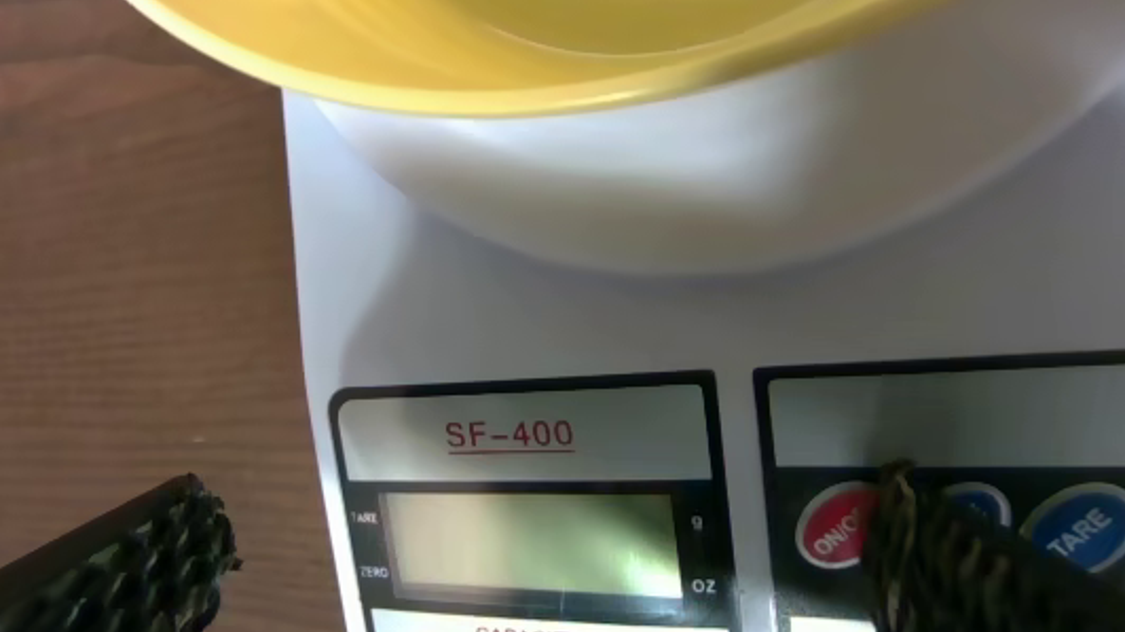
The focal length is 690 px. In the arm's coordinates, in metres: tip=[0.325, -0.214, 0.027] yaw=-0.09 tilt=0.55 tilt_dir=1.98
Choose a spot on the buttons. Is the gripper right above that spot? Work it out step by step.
Buttons: pixel (1081, 529)
Spot straight below the gripper: (569, 491)
Error right in the image ≈ 0.071 m
Error up in the image ≈ 0.001 m
Image right, in the arm's axes = (cos(yaw), sin(yaw)) = (cos(-0.09), sin(-0.09)) = (0.996, -0.090)
Image up, in the arm's axes = (-sin(yaw), cos(yaw)) = (0.090, 0.996)
Move = error right × image right + error up × image up = 0.071 × (0.996, -0.090) + 0.001 × (0.090, 0.996) = (0.071, -0.005) m
New position = tip + move = (0.325, -0.214) + (0.071, -0.005) = (0.396, -0.219) m
Distance to move = √(0.071² + (-0.005)²) = 0.071 m
Lined up (within 0.02 m)? 0.071 ≥ 0.02, so no
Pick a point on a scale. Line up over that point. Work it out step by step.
Scale: pixel (542, 322)
Spot straight below the gripper: (569, 491)
Error right in the image ≈ -0.004 m
Error up in the image ≈ 0.028 m
Image right, in the arm's axes = (cos(yaw), sin(yaw)) = (cos(-0.09), sin(-0.09)) = (0.996, -0.090)
Image up, in the arm's axes = (-sin(yaw), cos(yaw)) = (0.090, 0.996)
Move = error right × image right + error up × image up = -0.004 × (0.996, -0.090) + 0.028 × (0.090, 0.996) = (-0.001, 0.028) m
New position = tip + move = (0.325, -0.214) + (-0.001, 0.028) = (0.324, -0.186) m
Distance to move = √((-0.001)² + 0.028²) = 0.028 m
Lined up already (within 0.02 m)? 0.028 ≥ 0.02, so no
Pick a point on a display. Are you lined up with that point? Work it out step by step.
Display: pixel (500, 559)
Spot straight below the gripper: (569, 491)
Error right in the image ≈ -0.013 m
Error up in the image ≈ -0.013 m
Image right, in the arm's axes = (cos(yaw), sin(yaw)) = (cos(-0.09), sin(-0.09)) = (0.996, -0.090)
Image up, in the arm's axes = (-sin(yaw), cos(yaw)) = (0.090, 0.996)
Move = error right × image right + error up × image up = -0.013 × (0.996, -0.090) + (-0.013) × (0.090, 0.996) = (-0.014, -0.012) m
New position = tip + move = (0.325, -0.214) + (-0.014, -0.012) = (0.311, -0.226) m
Distance to move = √((-0.014)² + (-0.012)²) = 0.018 m
Lined up (within 0.02 m)? 0.018 < 0.02, so yes
